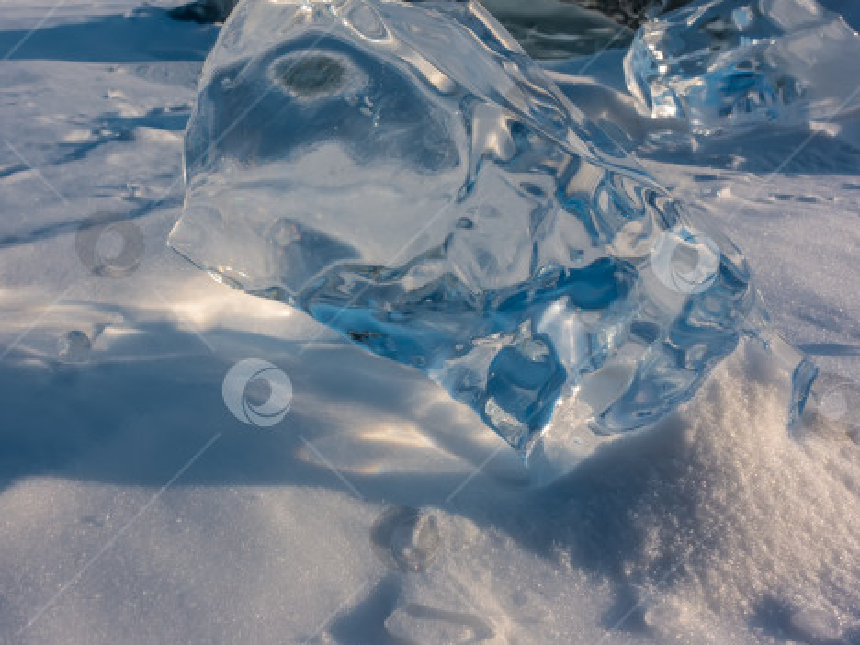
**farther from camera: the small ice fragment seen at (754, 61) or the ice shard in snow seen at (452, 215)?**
The small ice fragment.

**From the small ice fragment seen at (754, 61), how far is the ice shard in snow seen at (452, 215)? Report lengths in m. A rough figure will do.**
About 1.22 m.

